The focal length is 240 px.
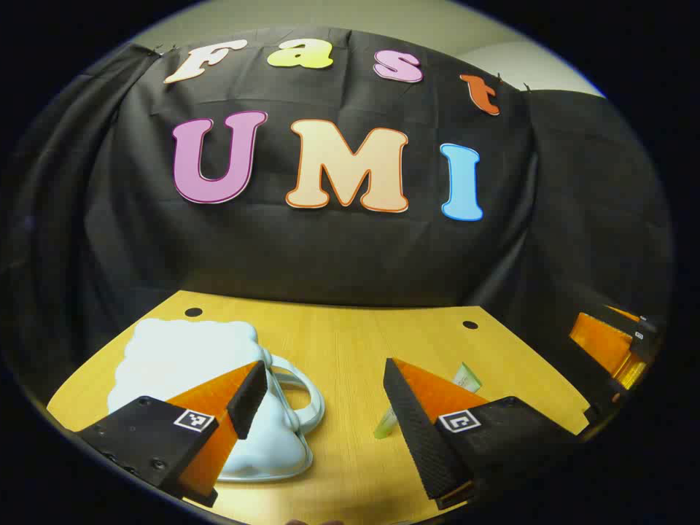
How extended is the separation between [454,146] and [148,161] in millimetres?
1002

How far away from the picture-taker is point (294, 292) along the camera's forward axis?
70.4 cm

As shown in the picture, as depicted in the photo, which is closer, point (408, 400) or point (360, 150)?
point (408, 400)

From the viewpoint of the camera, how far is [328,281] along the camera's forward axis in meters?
0.704

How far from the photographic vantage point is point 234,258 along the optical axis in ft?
2.110

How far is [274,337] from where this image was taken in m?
0.530

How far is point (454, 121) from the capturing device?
590mm

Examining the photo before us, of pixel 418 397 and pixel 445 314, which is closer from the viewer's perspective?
pixel 418 397

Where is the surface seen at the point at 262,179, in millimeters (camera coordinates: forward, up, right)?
(571, 263, -236)

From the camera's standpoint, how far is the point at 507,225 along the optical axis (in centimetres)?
73.6

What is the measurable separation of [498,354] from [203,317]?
85.3 centimetres

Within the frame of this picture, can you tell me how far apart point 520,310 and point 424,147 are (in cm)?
83.5

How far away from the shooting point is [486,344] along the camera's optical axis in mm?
572

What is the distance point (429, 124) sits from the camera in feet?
1.919

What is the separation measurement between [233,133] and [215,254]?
422mm

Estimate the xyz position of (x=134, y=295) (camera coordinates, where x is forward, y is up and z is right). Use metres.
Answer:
(0.606, -0.145, -0.826)
